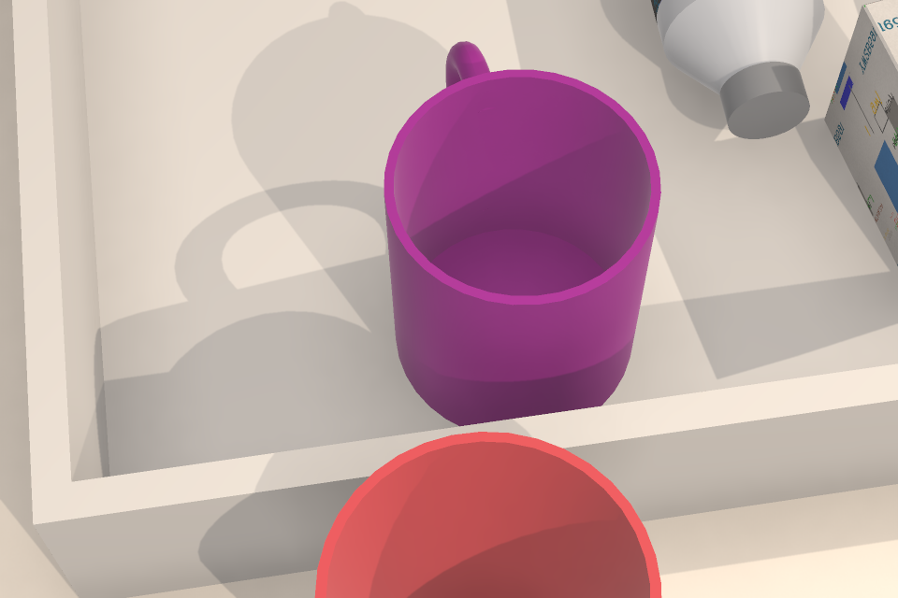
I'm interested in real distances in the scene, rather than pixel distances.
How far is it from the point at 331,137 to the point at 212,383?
110mm

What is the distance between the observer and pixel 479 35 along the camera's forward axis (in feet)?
2.202

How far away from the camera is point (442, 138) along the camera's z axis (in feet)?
1.825

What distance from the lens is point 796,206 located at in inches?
24.93

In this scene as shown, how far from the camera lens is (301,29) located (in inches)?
26.51

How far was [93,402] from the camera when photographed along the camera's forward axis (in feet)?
1.871

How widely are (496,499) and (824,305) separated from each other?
17.6cm

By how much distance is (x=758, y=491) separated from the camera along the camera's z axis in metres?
0.570

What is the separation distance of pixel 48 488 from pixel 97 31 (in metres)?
0.234

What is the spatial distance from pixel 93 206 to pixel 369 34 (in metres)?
0.128

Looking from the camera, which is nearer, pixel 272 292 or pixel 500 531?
pixel 500 531

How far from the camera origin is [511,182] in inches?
23.48

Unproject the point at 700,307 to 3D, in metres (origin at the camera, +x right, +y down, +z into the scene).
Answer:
(0.090, 0.003, 0.614)

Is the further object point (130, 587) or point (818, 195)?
point (818, 195)

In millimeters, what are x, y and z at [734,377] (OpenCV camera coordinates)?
(101, 27, 601)

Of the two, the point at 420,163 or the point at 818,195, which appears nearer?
the point at 420,163

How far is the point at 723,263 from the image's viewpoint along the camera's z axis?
2.042ft

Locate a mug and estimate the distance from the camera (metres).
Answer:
[517,227], 0.624 metres
